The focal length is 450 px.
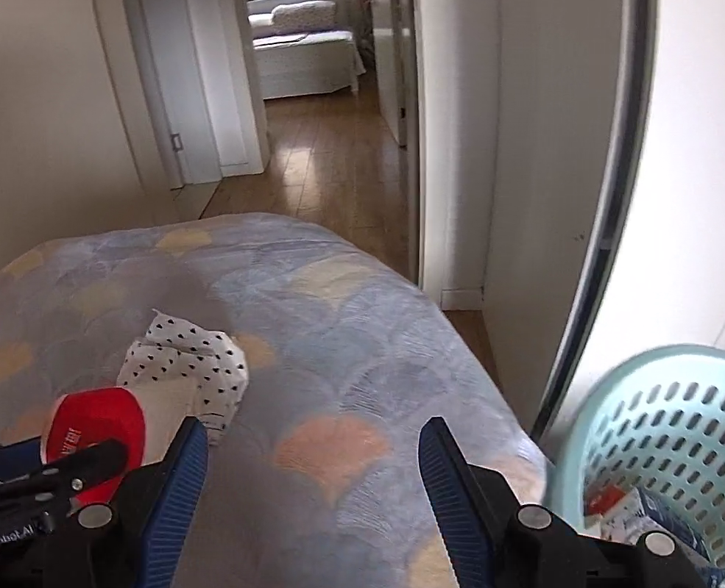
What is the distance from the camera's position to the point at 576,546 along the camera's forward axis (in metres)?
0.066

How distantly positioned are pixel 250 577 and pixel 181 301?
8.19 inches

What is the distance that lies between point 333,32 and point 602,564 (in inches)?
162.41

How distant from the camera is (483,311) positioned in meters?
1.379

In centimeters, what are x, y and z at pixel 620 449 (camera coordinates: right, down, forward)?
(22.0, 12.5, 32.2)

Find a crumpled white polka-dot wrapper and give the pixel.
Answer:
[186, 364]

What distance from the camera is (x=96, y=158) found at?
0.923 m

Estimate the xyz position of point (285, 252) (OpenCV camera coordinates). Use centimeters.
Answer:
(-5.9, -3.2, 34.5)

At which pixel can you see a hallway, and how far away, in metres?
(318,157), 2.523 metres

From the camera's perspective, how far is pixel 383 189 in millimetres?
2153

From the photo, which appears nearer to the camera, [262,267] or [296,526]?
[296,526]

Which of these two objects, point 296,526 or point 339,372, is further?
point 339,372

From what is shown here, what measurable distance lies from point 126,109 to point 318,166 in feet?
4.684

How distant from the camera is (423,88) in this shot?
3.235 ft

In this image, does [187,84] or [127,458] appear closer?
[127,458]

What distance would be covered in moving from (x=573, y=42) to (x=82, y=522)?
757 mm

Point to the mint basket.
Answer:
(709, 356)

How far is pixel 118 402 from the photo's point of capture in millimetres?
198

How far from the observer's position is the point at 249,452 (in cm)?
22.1

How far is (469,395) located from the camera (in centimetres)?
23.7
